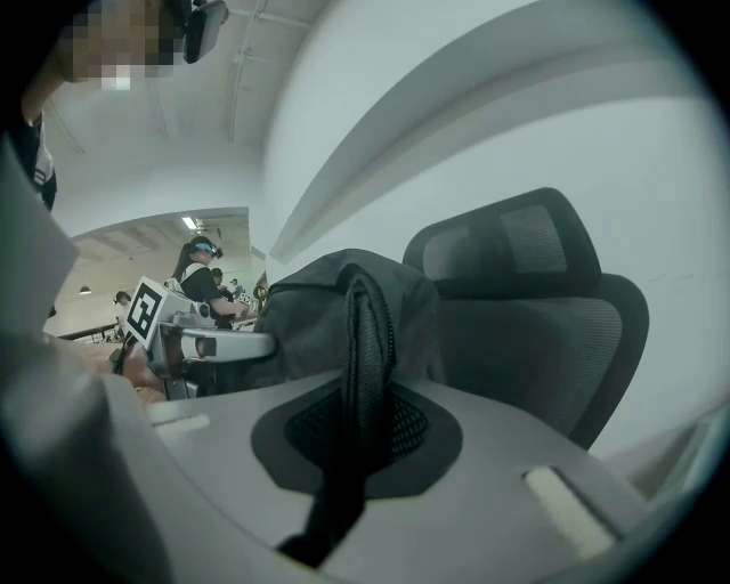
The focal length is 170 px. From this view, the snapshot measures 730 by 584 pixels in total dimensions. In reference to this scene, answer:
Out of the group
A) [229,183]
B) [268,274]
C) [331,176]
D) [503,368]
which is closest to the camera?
[503,368]

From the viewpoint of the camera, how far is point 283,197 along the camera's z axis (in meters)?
0.999

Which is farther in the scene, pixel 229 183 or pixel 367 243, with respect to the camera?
pixel 229 183

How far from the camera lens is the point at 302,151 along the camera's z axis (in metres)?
0.665

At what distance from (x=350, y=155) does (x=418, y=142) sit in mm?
235

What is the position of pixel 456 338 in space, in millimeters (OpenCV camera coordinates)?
(214, 116, 371)

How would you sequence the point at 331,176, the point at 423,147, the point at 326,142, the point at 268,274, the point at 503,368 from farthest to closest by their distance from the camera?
1. the point at 268,274
2. the point at 331,176
3. the point at 326,142
4. the point at 423,147
5. the point at 503,368

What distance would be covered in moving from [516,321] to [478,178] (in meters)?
0.325

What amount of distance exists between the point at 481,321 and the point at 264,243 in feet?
7.260

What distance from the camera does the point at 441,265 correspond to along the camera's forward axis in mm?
358

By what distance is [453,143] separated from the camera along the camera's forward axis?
13.21 inches

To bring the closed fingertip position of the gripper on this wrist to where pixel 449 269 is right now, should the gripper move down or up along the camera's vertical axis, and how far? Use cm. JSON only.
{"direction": "up", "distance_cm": 9.4}

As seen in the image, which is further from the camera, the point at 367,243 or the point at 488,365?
the point at 367,243

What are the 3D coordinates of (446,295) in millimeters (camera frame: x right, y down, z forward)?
(186, 17, 376)

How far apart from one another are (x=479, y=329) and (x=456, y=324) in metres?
0.054

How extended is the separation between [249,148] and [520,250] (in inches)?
117.42

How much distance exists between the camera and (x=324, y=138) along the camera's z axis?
1.638ft

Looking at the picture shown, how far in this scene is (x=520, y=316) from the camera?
0.253 metres

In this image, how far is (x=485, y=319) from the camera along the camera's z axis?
312mm

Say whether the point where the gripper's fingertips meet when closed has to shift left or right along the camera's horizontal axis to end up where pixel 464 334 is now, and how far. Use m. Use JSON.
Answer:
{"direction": "right", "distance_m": 0.231}

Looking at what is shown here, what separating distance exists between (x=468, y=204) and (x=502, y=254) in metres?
0.170

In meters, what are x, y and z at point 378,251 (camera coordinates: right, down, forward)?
(0.047, -0.142, 0.643)

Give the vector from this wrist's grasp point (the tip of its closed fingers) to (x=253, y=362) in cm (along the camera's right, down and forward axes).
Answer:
(-10.8, 2.2, 4.4)

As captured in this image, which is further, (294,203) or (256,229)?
(256,229)

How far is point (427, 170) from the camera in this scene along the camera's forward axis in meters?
0.417

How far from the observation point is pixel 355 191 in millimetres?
678

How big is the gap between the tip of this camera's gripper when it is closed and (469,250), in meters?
0.328
